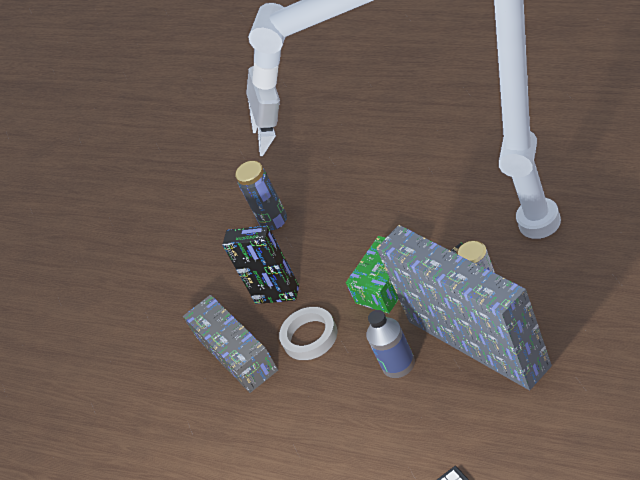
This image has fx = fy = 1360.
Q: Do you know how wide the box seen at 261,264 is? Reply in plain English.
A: Close to 0.09 metres.
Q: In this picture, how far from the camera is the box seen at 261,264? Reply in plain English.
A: Roughly 2.54 metres.
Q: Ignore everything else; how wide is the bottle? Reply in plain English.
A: I'd put it at 0.06 metres.
